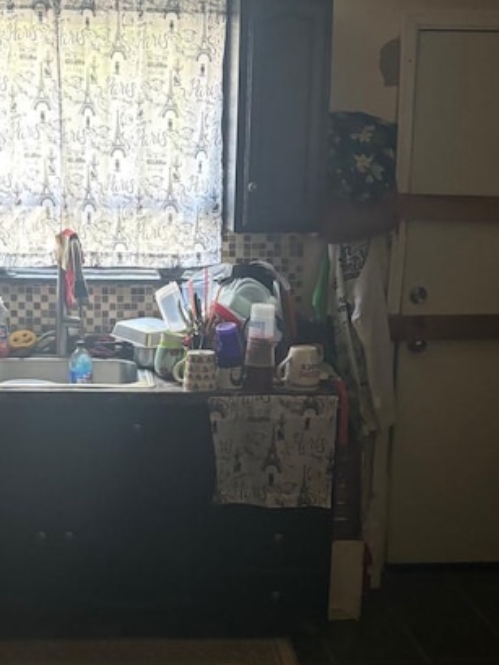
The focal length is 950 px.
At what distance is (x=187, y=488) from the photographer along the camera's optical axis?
3022 millimetres

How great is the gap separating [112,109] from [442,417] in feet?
5.56

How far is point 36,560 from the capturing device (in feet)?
9.82

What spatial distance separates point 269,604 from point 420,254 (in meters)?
1.42

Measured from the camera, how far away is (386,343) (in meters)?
3.55

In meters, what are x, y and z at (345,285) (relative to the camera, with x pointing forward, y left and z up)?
(3.54, -0.34, 0.17)

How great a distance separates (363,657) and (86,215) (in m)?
1.80

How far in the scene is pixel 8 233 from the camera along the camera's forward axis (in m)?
3.38

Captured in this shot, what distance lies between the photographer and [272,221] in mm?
3304

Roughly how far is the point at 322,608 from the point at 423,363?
3.47 ft

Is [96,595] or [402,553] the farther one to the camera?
[402,553]

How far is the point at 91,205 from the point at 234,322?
719 millimetres

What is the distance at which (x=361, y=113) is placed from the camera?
3546mm

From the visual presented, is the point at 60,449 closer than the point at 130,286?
Yes

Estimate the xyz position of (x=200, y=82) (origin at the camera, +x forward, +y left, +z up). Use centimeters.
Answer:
(343, 18, 88)

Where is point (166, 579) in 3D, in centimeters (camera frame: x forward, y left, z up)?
(305, 27, -81)

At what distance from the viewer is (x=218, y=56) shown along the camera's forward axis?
11.2 feet

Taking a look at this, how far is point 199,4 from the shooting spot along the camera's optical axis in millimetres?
3402

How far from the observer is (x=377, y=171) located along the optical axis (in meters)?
3.50

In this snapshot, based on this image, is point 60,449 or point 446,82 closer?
point 60,449

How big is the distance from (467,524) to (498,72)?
170cm
